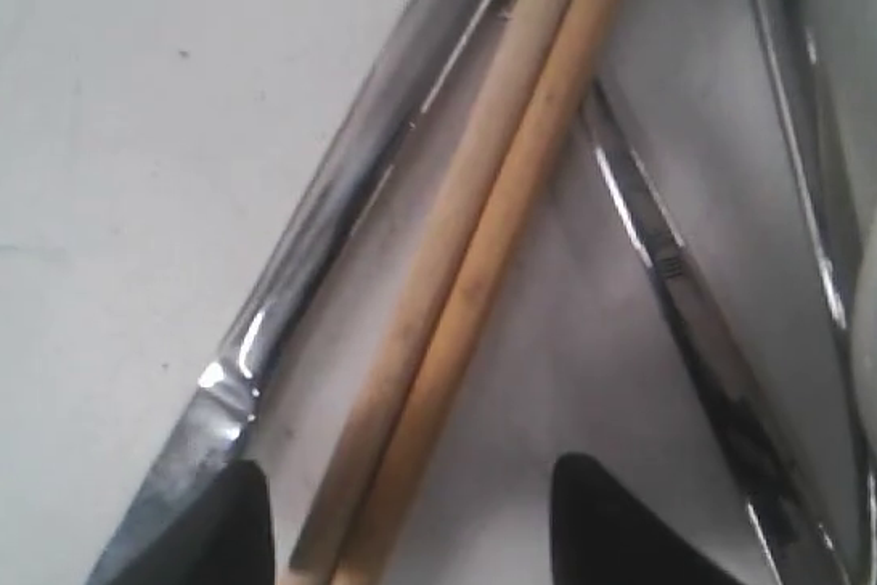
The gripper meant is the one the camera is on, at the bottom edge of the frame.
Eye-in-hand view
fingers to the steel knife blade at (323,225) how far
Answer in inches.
2.3in
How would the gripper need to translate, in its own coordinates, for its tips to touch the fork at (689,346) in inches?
1.9in to the right / 1.1in up / 0.8in forward
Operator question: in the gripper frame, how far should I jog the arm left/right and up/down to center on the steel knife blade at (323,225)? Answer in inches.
0.5in to the left / 1.8in up
